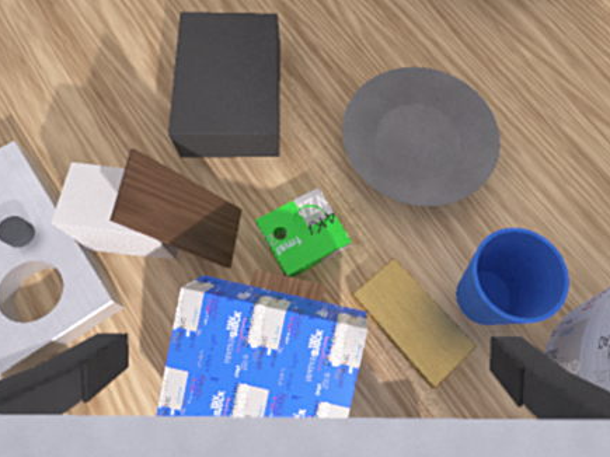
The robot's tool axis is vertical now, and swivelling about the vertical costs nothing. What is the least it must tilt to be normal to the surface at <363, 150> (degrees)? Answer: 26
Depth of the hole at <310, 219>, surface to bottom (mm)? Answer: 5
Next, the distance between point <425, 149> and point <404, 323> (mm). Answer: 165
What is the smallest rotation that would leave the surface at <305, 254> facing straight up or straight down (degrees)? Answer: 1
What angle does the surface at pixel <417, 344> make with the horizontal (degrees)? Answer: 0
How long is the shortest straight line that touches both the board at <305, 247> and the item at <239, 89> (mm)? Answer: 49
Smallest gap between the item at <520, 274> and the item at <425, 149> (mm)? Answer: 55
